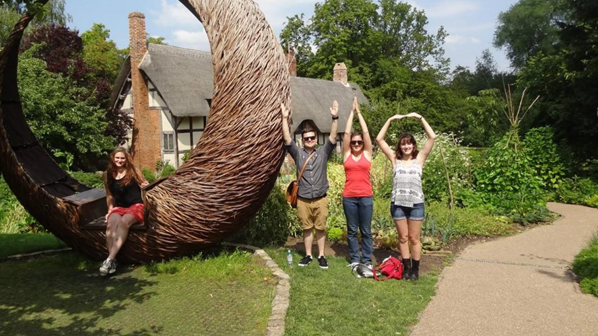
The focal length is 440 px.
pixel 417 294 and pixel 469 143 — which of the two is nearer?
pixel 417 294

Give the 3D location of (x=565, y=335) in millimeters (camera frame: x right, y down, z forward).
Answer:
(2255, 1421, 3765)

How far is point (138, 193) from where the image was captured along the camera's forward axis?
533cm

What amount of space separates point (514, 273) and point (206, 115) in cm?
1569

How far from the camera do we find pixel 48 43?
21.5m

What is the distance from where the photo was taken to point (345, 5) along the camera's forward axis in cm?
4109

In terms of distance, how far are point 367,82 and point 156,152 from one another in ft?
73.2

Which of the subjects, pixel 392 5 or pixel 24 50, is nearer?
pixel 24 50

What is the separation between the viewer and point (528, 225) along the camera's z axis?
8667mm

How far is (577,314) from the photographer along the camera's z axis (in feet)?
13.9

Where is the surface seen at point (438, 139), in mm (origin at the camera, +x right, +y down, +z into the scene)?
(3259, -672, 10344)

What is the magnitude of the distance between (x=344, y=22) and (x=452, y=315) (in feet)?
130

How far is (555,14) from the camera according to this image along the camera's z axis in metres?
48.7

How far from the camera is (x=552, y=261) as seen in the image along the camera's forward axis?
20.2 ft

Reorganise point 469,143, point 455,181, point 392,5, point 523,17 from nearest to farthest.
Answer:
point 455,181
point 469,143
point 392,5
point 523,17

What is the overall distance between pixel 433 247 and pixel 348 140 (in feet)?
8.59

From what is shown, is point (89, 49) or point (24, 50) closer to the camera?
point (24, 50)

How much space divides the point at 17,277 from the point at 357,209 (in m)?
4.08

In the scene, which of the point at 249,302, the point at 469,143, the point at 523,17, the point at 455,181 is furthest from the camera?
the point at 523,17

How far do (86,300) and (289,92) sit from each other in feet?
9.95

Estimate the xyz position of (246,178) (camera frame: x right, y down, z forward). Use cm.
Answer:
(-57, 11, 476)

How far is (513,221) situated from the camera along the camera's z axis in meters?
8.84

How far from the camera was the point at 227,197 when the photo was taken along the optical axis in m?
4.78
